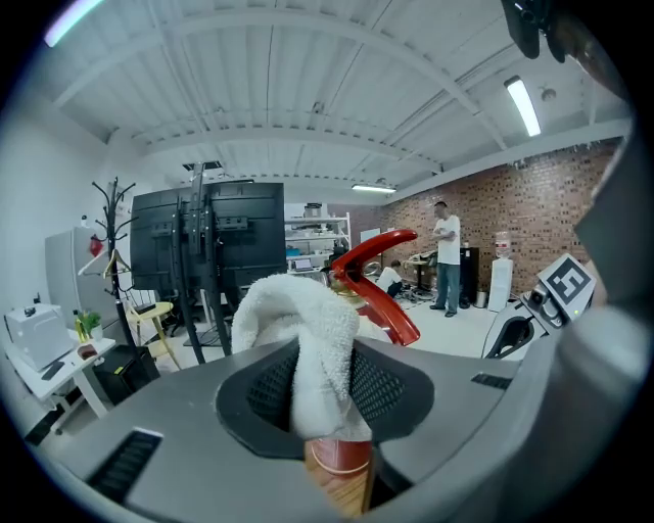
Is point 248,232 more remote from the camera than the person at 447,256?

No

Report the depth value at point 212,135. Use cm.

About 152.7 centimeters.

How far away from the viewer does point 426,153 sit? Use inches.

Roughly 94.0 inches from the viewpoint.

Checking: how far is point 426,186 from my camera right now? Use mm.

3180 millimeters or so.

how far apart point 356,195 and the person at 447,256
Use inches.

About 121.6 inches, straight-line.

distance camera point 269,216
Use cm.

Approximately 99.2 centimeters.

